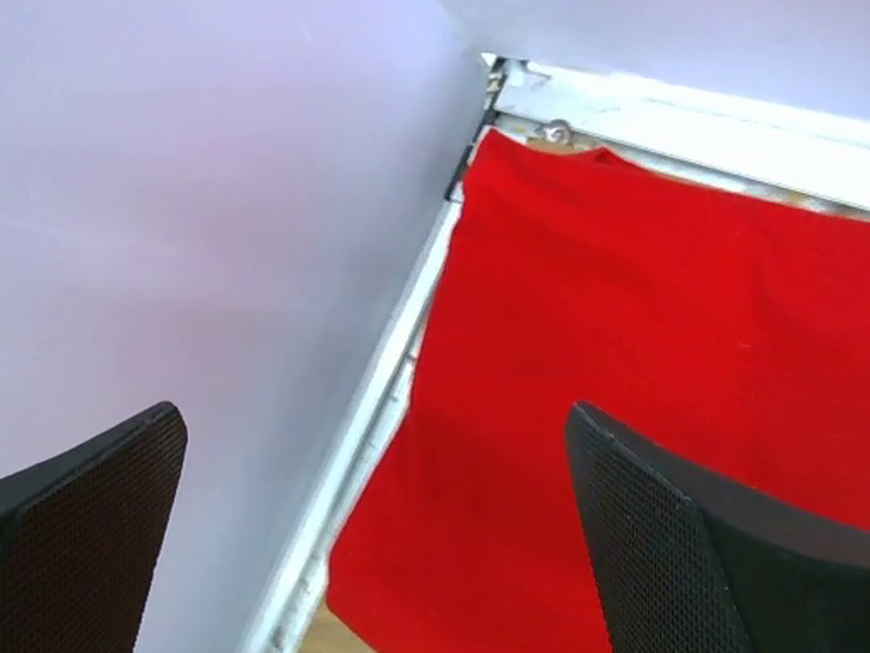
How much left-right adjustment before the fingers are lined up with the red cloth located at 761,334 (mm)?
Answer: right 134
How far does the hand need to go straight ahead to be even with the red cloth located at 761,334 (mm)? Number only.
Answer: 69
